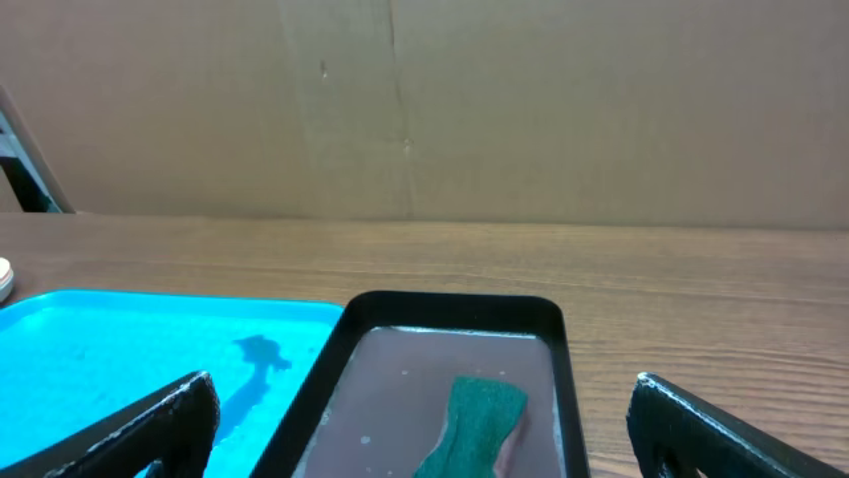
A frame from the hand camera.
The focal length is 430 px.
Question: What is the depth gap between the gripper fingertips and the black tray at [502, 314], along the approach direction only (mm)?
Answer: 249

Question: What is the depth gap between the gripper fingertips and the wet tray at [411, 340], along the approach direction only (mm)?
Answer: 247

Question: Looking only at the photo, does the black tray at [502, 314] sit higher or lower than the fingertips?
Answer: higher

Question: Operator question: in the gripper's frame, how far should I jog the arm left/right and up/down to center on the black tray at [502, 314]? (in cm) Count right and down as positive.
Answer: [7.1, 15.0]

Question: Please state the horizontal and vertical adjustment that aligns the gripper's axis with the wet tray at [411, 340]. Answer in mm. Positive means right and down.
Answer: [-10, 177]

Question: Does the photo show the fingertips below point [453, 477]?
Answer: no

